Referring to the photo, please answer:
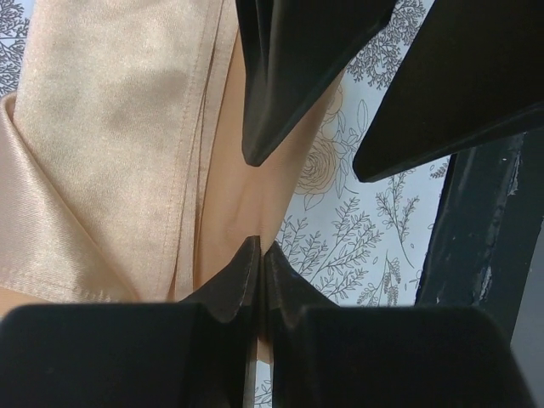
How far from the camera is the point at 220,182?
0.172m

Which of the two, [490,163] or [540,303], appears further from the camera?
[540,303]

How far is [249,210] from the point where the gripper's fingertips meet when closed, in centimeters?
1.8

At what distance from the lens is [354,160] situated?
140mm

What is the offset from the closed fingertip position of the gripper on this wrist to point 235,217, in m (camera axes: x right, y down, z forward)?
(-0.013, -0.013, 0.017)

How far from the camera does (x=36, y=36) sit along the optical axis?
14.0cm

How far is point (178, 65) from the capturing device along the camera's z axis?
166mm

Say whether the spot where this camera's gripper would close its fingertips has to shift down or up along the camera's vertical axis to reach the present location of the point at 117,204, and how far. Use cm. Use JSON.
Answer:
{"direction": "up", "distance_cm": 1.9}

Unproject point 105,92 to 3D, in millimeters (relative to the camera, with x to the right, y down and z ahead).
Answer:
(-73, -53, 152)

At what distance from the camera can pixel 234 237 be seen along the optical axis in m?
0.165

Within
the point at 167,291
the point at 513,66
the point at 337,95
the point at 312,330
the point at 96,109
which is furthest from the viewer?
the point at 337,95

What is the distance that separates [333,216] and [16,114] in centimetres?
17.1

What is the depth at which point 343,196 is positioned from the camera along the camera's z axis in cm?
21.3

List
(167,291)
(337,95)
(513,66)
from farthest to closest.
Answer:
(337,95) → (167,291) → (513,66)

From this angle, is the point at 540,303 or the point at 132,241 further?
the point at 540,303

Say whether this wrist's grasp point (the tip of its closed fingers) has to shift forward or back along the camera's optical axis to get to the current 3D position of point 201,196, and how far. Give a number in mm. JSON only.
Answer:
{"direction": "forward", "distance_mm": 25}

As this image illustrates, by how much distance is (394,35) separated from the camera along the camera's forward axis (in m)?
0.216

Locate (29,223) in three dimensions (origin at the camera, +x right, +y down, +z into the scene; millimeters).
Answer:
(-96, 7, 134)

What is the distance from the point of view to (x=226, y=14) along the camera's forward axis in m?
0.174

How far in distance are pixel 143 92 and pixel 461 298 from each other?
0.274m

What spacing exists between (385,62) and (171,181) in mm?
157

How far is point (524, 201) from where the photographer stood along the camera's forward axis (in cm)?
28.4

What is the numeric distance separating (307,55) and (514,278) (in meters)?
0.323

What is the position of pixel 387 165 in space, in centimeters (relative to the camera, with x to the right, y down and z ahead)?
(4.4, -1.5, 11.9)

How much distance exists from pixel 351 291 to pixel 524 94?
0.168 m

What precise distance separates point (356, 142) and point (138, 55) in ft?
0.440

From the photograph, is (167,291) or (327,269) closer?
(167,291)
